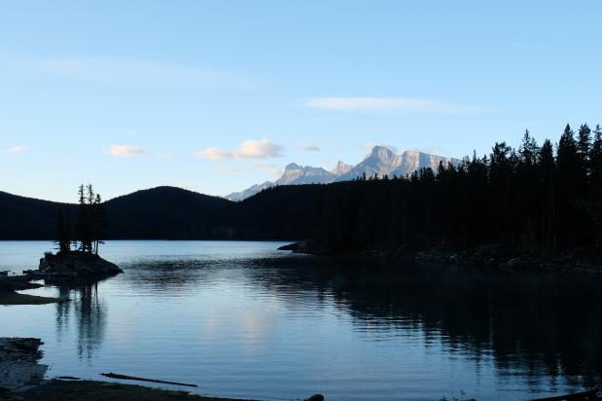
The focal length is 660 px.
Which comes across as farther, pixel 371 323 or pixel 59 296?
pixel 59 296

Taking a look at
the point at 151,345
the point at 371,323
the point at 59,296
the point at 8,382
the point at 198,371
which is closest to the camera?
the point at 8,382

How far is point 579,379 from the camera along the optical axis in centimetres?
3274

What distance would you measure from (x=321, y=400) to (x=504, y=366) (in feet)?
44.8

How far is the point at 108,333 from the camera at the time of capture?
161 feet

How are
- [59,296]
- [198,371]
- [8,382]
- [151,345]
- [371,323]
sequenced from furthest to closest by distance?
[59,296] > [371,323] > [151,345] > [198,371] > [8,382]

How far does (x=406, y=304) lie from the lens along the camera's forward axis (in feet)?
221

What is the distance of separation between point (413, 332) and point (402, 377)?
15.3 meters

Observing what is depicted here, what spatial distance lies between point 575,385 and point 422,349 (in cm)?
1132

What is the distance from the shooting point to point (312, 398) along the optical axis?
26.9 m

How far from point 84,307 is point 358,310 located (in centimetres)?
2791

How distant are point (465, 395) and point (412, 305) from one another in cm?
3722

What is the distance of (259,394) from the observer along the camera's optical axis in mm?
29626

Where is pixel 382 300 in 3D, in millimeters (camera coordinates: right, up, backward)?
(8766, -10731, -71325)

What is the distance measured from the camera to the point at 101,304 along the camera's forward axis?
228 feet

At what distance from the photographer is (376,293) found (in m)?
79.2

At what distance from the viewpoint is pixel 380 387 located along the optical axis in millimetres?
31185

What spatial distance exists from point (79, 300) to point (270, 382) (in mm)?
46966

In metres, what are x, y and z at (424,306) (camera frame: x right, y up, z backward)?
(12.12, -10.38, -65.38)

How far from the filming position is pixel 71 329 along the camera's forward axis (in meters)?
50.1

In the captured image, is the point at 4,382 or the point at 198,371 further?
the point at 198,371

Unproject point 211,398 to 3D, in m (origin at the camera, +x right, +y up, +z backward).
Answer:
(-3.68, -8.12, -26.72)

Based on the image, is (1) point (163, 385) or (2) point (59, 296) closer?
(1) point (163, 385)
